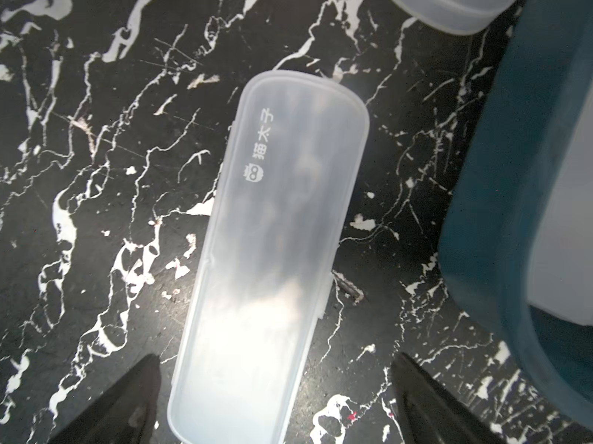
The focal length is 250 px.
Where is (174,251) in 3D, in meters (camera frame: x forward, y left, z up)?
(0.157, 0.081, -0.018)

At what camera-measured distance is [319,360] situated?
0.531 feet

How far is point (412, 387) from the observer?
83 mm

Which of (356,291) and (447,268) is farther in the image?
(356,291)

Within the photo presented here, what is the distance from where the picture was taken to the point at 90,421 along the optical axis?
6.0cm

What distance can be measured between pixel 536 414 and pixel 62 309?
31.4cm

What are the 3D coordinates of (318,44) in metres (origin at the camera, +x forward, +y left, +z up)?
(0.156, -0.013, 0.102)

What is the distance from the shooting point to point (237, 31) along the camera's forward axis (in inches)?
6.06

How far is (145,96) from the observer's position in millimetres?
153

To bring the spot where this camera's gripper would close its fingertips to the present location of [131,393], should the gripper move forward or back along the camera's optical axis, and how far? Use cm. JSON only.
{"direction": "back", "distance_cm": 2.2}

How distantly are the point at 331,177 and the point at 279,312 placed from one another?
8.7cm

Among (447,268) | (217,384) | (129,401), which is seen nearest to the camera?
(129,401)

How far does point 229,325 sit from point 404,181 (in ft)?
0.459

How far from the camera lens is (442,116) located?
0.160m

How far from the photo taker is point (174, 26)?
0.152 metres

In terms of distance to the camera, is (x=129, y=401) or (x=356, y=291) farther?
(x=356, y=291)

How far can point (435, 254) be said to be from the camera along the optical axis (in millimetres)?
162

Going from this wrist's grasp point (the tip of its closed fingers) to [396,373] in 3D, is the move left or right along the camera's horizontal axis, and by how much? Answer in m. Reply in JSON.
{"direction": "right", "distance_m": 0.044}

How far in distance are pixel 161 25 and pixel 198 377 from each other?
0.213 meters

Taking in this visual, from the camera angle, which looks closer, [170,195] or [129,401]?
[129,401]

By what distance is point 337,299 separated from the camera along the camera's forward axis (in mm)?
161

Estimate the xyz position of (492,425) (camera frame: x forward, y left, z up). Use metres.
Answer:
(0.167, -0.123, -0.120)

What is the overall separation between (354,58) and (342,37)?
0.046ft

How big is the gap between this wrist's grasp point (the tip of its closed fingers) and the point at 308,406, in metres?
0.093

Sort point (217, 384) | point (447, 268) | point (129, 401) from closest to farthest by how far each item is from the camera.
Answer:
point (129, 401) < point (447, 268) < point (217, 384)

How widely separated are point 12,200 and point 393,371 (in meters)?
0.245

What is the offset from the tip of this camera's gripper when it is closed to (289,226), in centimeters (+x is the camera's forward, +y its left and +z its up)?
(6.4, -0.2, 4.9)
